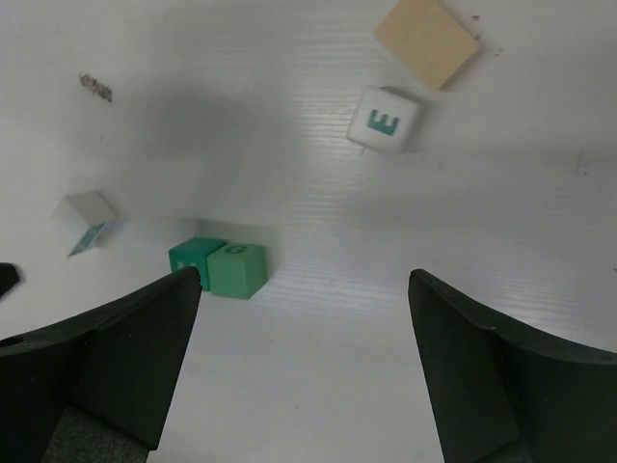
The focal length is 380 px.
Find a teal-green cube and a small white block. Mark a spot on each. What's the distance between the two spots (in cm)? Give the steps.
Teal-green cube: at (236, 267), depth ≈ 24.7 cm
Small white block: at (380, 127), depth ≈ 19.6 cm
Gap in the image plane ≈ 11.5 cm
Depth gap = 24.7 - 19.6 = 5.1 cm
Straight-line distance = sqrt(gap in the image plane^2 + depth gap^2) = sqrt(11.5^2 + 5.1^2) = 12.6 cm
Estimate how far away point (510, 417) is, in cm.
7.0
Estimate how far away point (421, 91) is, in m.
0.212
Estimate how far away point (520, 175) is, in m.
0.208
